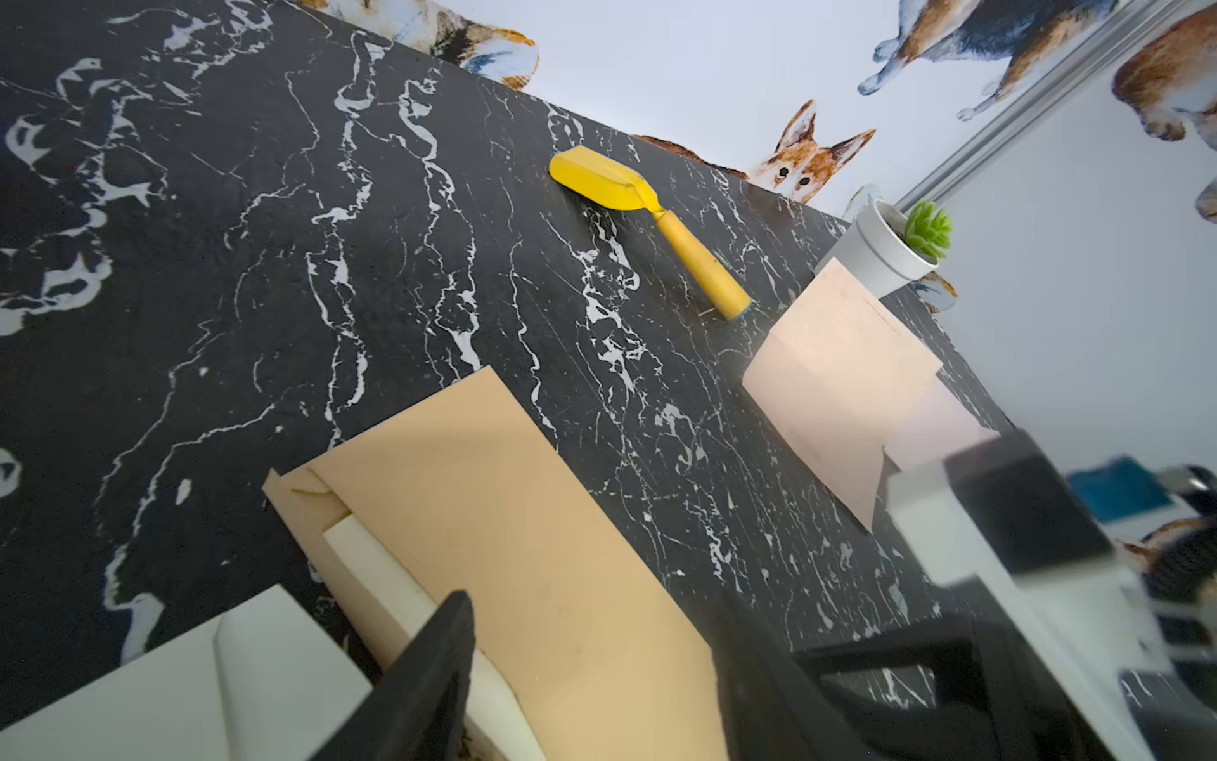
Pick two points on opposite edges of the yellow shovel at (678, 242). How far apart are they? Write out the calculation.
Physical size ≈ 19.3 cm
Opposite edges: (565, 151), (751, 302)
Size in pixels = √((751 - 565)² + (302 - 151)²) = 240 px
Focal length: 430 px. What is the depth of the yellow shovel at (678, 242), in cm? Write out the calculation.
Depth = focal length · physical size / size in pixels = 430 · 19.3 / 240 = 34.6 cm
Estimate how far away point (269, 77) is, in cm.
26.2
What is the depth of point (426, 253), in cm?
25.0
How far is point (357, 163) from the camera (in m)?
0.260
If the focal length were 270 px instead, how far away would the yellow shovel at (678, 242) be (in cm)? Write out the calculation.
Depth = focal length · physical size / size in pixels = 270 · 19.3 / 240 = 21.7 cm
